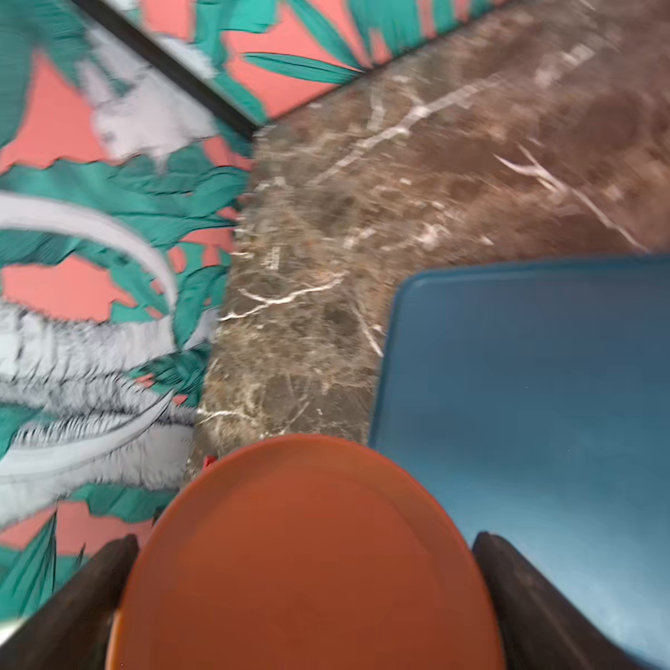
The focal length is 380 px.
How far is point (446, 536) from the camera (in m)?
0.083
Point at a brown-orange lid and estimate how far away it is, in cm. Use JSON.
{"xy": [306, 579], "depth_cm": 8.0}
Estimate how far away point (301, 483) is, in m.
0.088
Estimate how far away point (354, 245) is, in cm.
49.8
